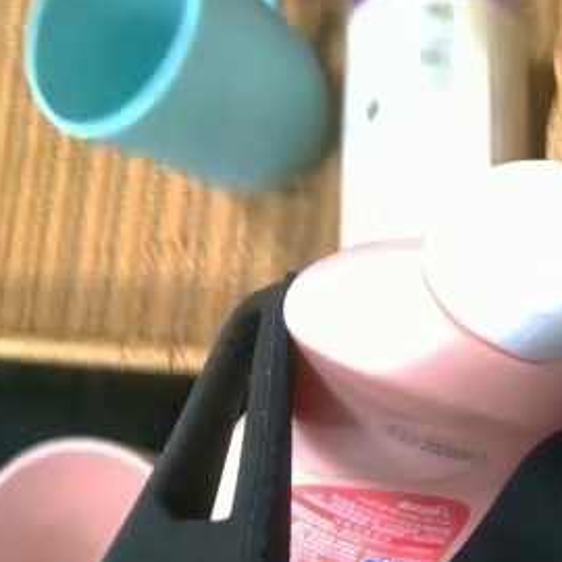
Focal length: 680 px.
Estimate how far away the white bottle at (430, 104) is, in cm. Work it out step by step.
Real span ≈ 6.0 cm
Endpoints: (345, 103), (526, 107)
Apparent span = √((526 - 345)² + (107 - 103)²) = 181 px
Depth = focal length · real span / apparent span = 680 · 6.0 / 181 = 22.5 cm
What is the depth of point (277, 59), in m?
0.241
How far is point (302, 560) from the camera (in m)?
0.126
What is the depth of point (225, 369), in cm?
9.8
